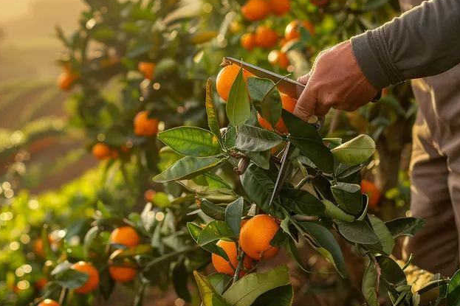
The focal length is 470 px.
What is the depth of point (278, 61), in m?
1.86
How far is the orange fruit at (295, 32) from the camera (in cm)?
181.7
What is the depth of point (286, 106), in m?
1.00
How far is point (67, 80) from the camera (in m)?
2.32
